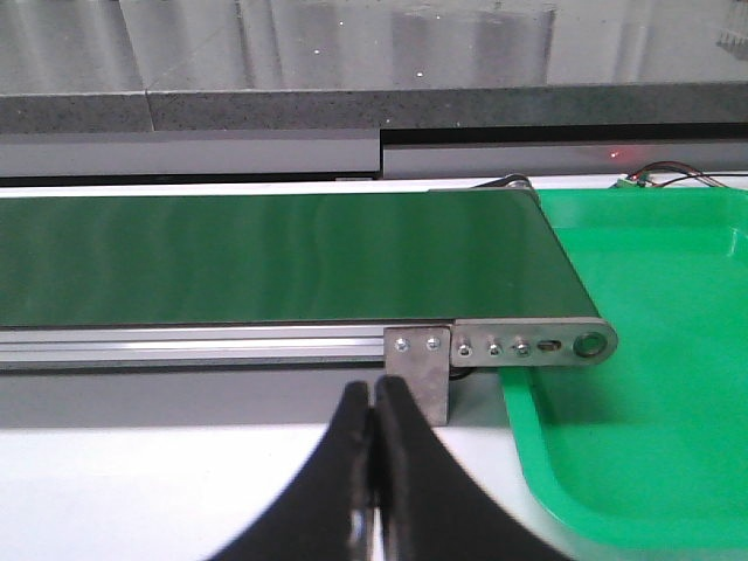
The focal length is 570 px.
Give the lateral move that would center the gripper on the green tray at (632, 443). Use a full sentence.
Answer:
The left/right gap between the gripper fingers and the green tray at (632, 443) measures 5.3 inches to the right.
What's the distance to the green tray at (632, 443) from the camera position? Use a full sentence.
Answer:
The green tray at (632, 443) has a depth from the camera of 12.0 inches.
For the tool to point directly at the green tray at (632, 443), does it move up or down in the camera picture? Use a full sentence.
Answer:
Seen from the hand camera, aiming at the green tray at (632, 443) calls for a shift down.
